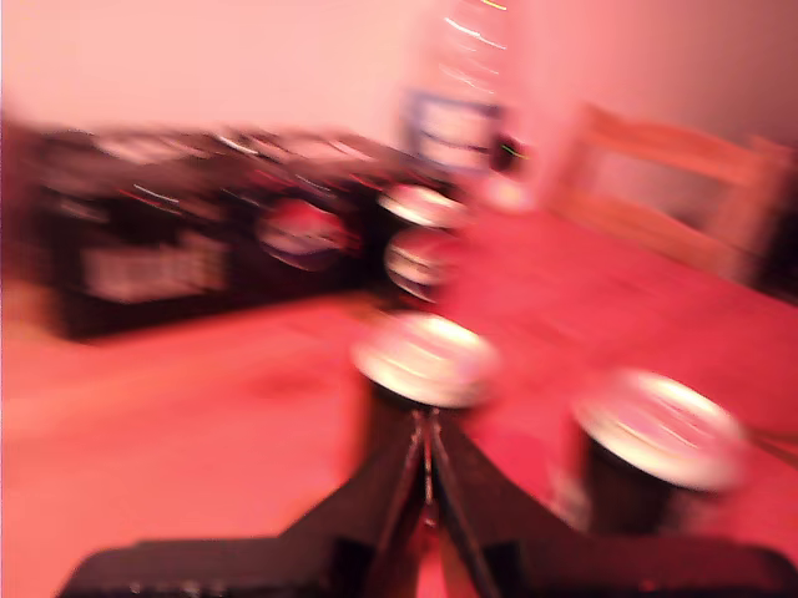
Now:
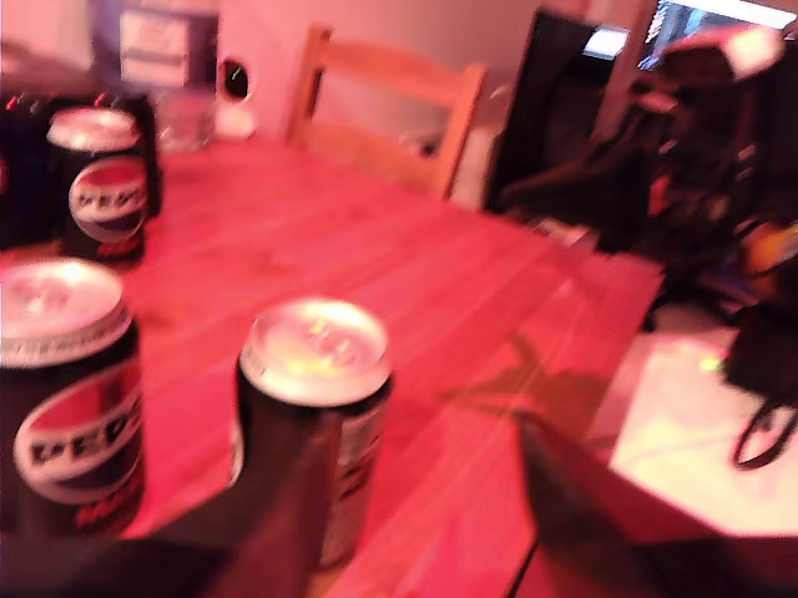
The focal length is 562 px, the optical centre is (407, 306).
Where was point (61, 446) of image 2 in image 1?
hidden
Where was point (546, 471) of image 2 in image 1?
on the gripper
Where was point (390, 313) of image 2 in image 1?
hidden
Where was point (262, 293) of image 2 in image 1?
[544, 359]
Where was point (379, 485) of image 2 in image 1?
hidden
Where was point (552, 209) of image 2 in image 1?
out of view
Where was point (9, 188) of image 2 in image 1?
[347, 250]
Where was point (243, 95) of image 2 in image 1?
[517, 171]
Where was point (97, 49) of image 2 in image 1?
[405, 135]
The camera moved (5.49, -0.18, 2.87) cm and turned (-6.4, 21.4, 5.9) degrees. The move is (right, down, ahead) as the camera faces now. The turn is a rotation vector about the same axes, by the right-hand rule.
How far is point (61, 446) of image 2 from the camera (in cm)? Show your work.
Same point in image 1: hidden, so can't triangulate
Depth ≈ 21.1 cm
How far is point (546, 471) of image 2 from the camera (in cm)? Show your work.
Same point in image 1: it moves with the camera, so can't triangulate
Depth ≈ 10.9 cm
